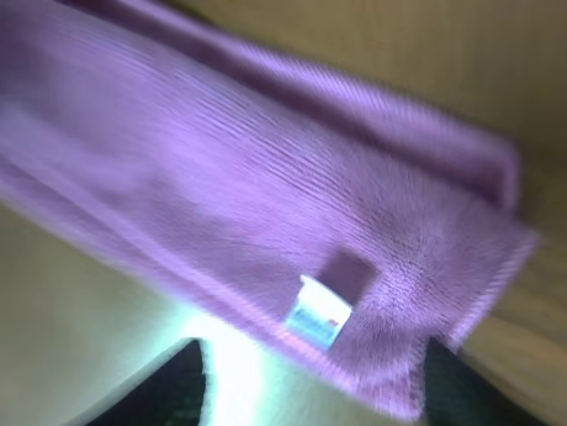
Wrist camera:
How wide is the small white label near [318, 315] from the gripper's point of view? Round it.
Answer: 2cm.
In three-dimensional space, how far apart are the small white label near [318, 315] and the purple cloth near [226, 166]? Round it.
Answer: 8cm.
